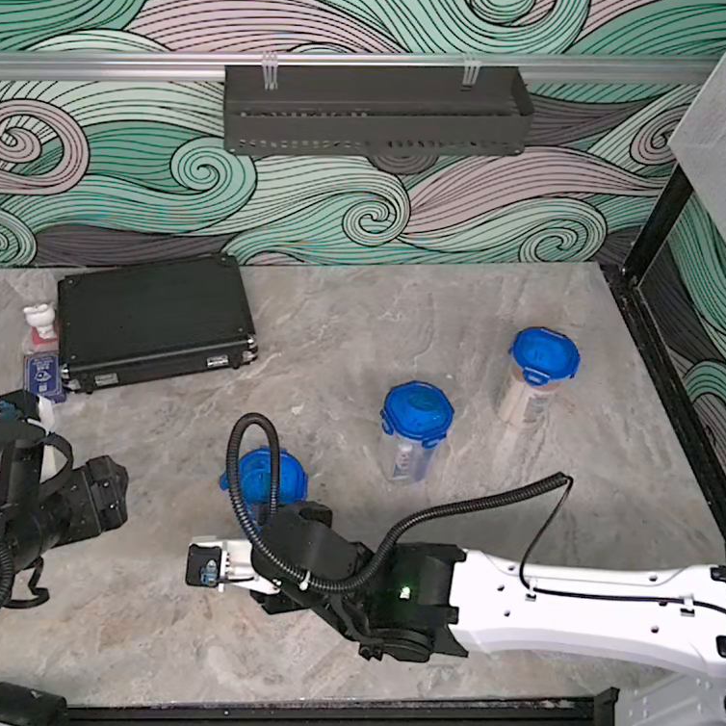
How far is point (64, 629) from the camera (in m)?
0.848
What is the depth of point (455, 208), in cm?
118.7
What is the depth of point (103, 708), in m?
0.792
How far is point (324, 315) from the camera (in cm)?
117.3
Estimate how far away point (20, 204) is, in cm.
117.3
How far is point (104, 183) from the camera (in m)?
1.154
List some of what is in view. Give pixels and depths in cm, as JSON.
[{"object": "black ribbed case", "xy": [194, 317], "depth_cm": 106.6}, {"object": "far jar blue lid", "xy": [545, 356], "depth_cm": 93.6}, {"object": "white pink small bottle", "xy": [38, 346], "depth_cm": 112.4}]
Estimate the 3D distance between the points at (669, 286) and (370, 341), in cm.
52.4
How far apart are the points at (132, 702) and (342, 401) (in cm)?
48.8
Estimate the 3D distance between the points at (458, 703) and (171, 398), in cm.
55.7
